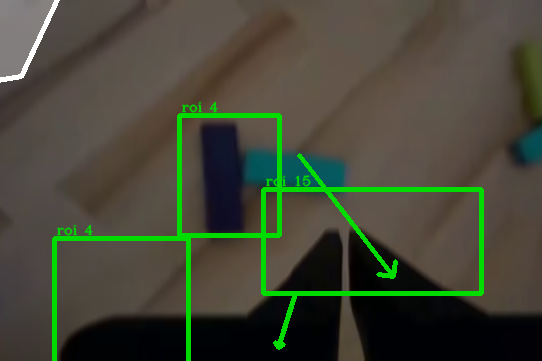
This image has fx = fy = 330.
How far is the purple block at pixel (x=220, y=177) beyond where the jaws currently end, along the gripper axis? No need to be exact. 12 cm
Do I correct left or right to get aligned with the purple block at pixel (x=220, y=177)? left
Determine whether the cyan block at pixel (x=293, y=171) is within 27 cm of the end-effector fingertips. yep
